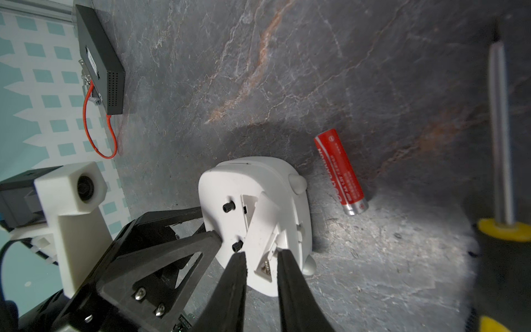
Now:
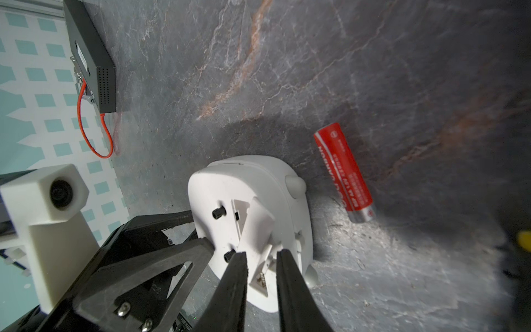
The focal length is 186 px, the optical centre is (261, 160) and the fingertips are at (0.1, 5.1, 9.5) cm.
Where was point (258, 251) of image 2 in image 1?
[264, 241]
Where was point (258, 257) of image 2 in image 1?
[264, 246]
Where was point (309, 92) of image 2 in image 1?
[310, 102]
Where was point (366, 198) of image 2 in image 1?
[359, 193]
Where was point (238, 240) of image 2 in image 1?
[246, 232]
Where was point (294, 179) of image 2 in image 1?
[297, 177]
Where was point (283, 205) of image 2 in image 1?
[287, 200]
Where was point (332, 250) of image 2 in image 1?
[329, 242]
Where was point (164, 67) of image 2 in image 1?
[175, 74]
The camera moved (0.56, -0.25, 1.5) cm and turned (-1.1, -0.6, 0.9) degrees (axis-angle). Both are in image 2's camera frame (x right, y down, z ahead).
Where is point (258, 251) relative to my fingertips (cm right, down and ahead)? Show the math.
Same point in image 1: (264, 241)
Lens distortion: small, but non-square pixels can throw off triangulation
Depth by eye ≈ 10.7 cm
Right of the camera ≈ -0.1 cm
Down from the camera ≈ 4.9 cm
Offset = (right, down, depth) - fingertips = (-0.1, 4.9, 10.7) - (0.1, 5.1, 9.5) = (-0.2, -0.2, 1.2) cm
If I closed now, would that point be between the fingertips? maybe
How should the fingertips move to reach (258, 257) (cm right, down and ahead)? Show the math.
Same point in image 1: (264, 246)
Lens distortion: small
With the camera's turn undone = (264, 246) rotated by (1.1, 0.6, -0.9) degrees = (267, 242)
Parallax in y = 242 - 257 = -15 px
Pixels from centre = 242 - 160 = 82 px
Depth = (focal length × move down - pixels from centre × move ahead) / parallax = (186 × (-0.25) - 82 × 1.5) / (-15) = (-46.5 - 123) / (-15) = -169.5 / (-15) = 11.3 cm
Right of the camera ≈ -0.2 cm
Down from the camera ≈ 5.5 cm
Offset = (right, down, depth) - fingertips = (-0.2, 5.5, 11.3) - (0.1, 5.1, 9.5) = (-0.3, 0.4, 1.8) cm
If I closed now, would that point be between the fingertips? maybe
